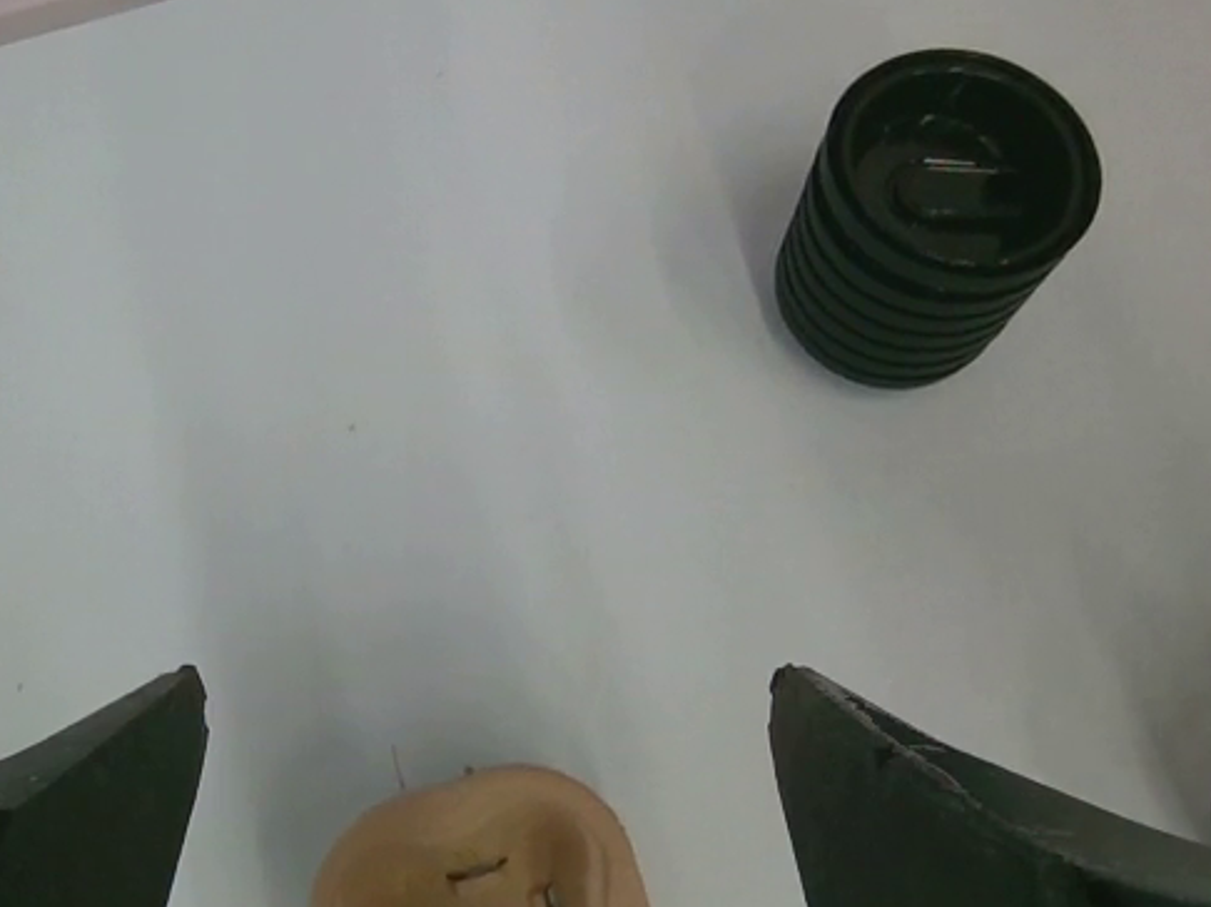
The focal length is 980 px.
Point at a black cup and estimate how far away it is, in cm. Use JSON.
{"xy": [953, 185], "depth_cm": 33.8}
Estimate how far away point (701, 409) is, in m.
0.397
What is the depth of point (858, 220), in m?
0.316
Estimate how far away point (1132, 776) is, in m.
0.353
